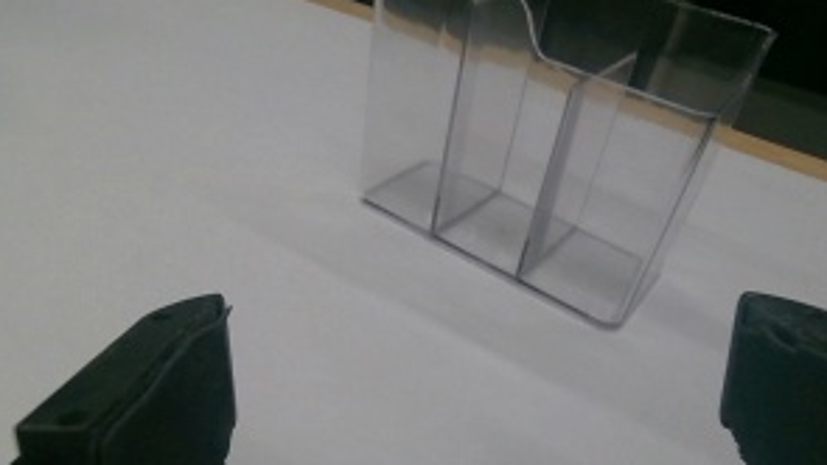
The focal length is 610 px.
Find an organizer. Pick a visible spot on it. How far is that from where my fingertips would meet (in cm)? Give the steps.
Where the fingertips would meet: at (470, 321), depth: about 11.2 cm
Organizer: at (562, 82), depth: about 19.3 cm
Forward = object depth - fingertip depth = 19.3 - 11.2 = 8.1 cm
Right of the fingertips: about 3.6 cm
Down from the fingertips: about -7.1 cm
Straight-line distance = sqrt(forward^2 + right^2 + down^2) = sqrt(8.1^2 + 3.6^2 + (-7.1)^2) = 11.4 cm
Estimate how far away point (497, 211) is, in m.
0.233
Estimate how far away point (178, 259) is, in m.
0.229
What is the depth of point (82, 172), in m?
0.265
